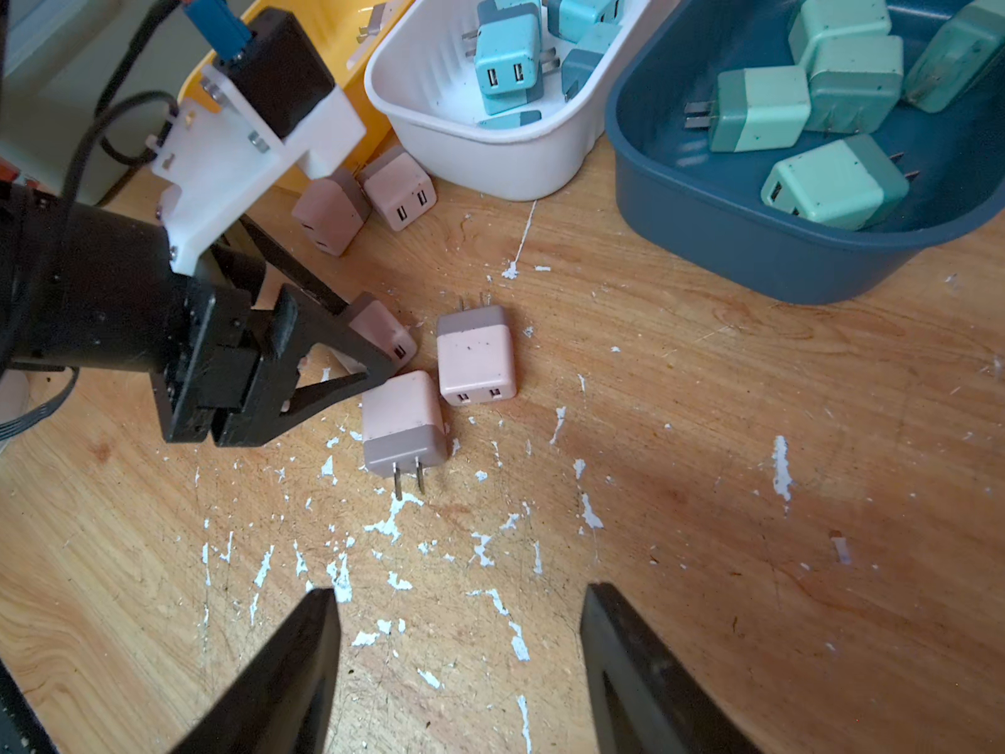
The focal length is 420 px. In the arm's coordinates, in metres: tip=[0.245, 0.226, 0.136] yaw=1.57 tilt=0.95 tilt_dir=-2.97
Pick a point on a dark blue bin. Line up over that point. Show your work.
Dark blue bin: pixel (688, 197)
Going straight down, the gripper lands at: (521, 602)
Error right in the picture: about 0.094 m
Error up in the picture: about 0.160 m
Picture right, in the arm's axes = (cos(yaw), sin(yaw)) = (cos(1.57), sin(1.57)) = (0.001, 1.000)
Picture up, in the arm's axes = (-sin(yaw), cos(yaw)) = (-1.000, 0.001)
Move = error right * picture right + error up * picture up = 0.094 * (0.001, 1.000) + 0.160 * (-1.000, 0.001) = (-0.160, 0.094) m
Goal = tip + move = (0.245, 0.226) + (-0.160, 0.094) = (0.085, 0.320) m
Length of the move = sqrt((-0.160)^2 + 0.094^2) = 0.186 m
Lined up already (within 0.02 m)? 0.186 >= 0.02, so no
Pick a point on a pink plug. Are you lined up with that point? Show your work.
Pink plug: pixel (331, 210)
Going straight down, the gripper lands at: (521, 602)
Error right in the picture: about -0.115 m
Error up in the picture: about 0.225 m
Picture right, in the arm's axes = (cos(yaw), sin(yaw)) = (cos(1.57), sin(1.57)) = (0.001, 1.000)
Picture up, in the arm's axes = (-sin(yaw), cos(yaw)) = (-1.000, 0.001)
Move = error right * picture right + error up * picture up = -0.115 * (0.001, 1.000) + 0.225 * (-1.000, 0.001) = (-0.225, -0.115) m
Goal = tip + move = (0.245, 0.226) + (-0.225, -0.115) = (0.020, 0.111) m
Length of the move = sqrt((-0.225)^2 + (-0.115)^2) = 0.253 m
Lined up (within 0.02 m)? 0.253 >= 0.02, so no
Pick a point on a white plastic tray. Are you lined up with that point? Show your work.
White plastic tray: pixel (419, 80)
Going straight down, the gripper lands at: (521, 602)
Error right in the picture: about -0.056 m
Error up in the picture: about 0.339 m
Picture right, in the arm's axes = (cos(yaw), sin(yaw)) = (cos(1.57), sin(1.57)) = (0.001, 1.000)
Picture up, in the arm's axes = (-sin(yaw), cos(yaw)) = (-1.000, 0.001)
Move = error right * picture right + error up * picture up = -0.056 * (0.001, 1.000) + 0.339 * (-1.000, 0.001) = (-0.339, -0.056) m
Goal = tip + move = (0.245, 0.226) + (-0.339, -0.056) = (-0.094, 0.170) m
Length of the move = sqrt((-0.339)^2 + (-0.056)^2) = 0.344 m
Lined up (within 0.02 m)? 0.344 >= 0.02, so no
